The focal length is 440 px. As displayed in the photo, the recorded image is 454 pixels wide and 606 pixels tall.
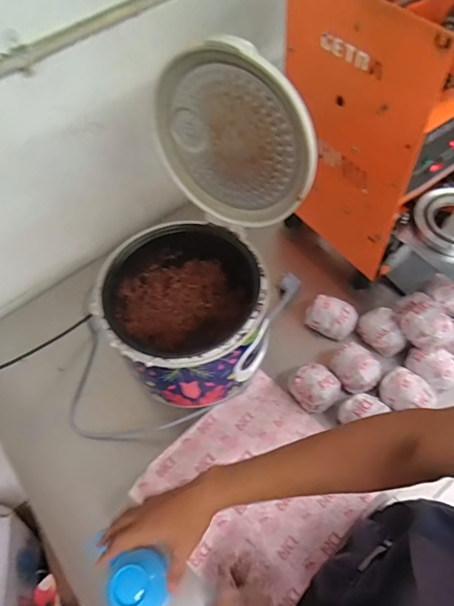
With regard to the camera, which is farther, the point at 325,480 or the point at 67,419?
the point at 67,419

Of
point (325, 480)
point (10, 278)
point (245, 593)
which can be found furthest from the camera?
point (10, 278)

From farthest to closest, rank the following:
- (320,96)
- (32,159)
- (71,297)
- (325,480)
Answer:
(71,297)
(32,159)
(320,96)
(325,480)

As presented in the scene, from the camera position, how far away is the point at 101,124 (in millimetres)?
777

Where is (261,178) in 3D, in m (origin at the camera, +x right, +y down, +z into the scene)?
(0.049, -0.177, 0.629)

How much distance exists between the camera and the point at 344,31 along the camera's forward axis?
56.5cm

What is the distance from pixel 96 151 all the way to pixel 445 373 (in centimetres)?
71.7

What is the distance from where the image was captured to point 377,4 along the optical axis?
0.504 m

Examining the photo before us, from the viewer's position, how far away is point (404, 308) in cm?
78.1

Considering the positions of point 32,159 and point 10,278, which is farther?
point 10,278

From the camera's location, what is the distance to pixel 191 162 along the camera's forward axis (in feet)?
2.223

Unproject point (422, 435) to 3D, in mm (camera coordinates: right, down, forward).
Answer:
(179, 121, 403)

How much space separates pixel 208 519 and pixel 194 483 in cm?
4.7

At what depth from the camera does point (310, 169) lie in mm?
565

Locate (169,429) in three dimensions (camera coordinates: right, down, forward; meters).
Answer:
(-0.097, 0.214, 0.747)

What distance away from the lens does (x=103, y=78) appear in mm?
725

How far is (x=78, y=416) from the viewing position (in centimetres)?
76.9

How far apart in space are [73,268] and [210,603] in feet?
2.315

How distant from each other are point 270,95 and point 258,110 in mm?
27

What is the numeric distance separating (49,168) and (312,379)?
58.4 cm

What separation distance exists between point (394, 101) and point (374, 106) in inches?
1.45

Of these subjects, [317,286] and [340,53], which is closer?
[340,53]

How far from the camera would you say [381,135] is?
59.7 cm
